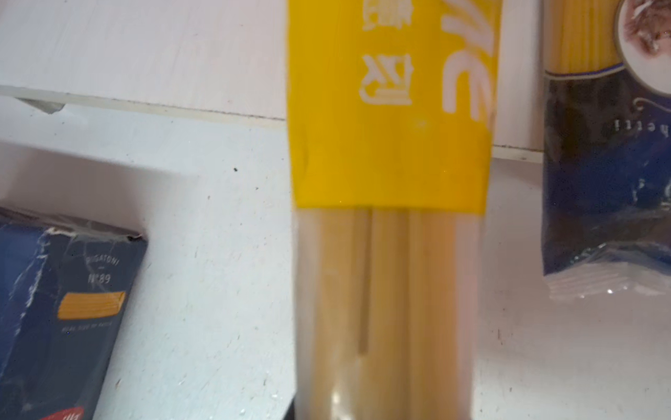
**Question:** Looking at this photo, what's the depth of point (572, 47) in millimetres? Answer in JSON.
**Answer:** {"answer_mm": 147}

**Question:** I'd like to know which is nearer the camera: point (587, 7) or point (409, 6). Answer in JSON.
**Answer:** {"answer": "point (409, 6)"}

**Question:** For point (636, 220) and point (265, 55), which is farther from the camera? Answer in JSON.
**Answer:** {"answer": "point (265, 55)"}

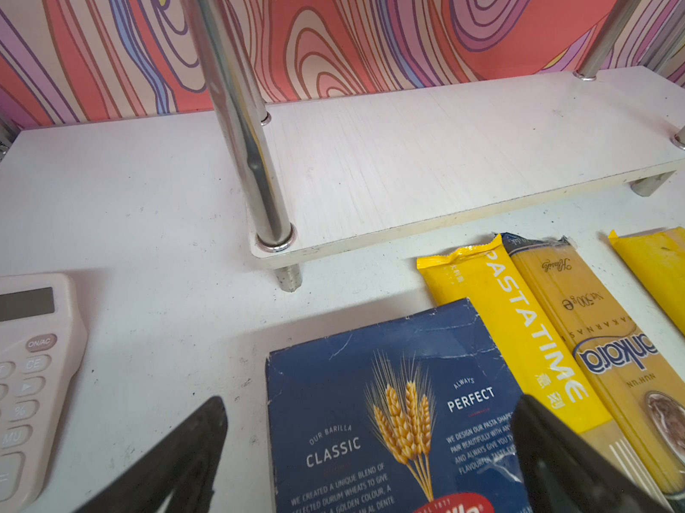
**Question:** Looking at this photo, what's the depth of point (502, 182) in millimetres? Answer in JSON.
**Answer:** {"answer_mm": 260}

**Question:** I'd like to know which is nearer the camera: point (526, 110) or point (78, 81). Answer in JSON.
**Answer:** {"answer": "point (526, 110)"}

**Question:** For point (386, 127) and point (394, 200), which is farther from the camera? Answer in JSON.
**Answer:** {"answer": "point (386, 127)"}

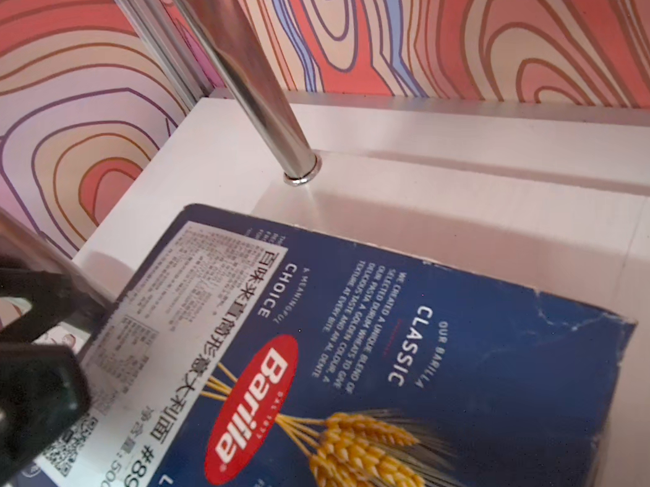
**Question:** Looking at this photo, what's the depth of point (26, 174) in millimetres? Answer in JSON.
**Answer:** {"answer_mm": 510}

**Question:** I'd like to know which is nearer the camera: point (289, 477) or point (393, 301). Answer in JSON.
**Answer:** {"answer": "point (289, 477)"}

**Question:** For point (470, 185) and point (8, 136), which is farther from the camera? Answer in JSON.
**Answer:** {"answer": "point (8, 136)"}

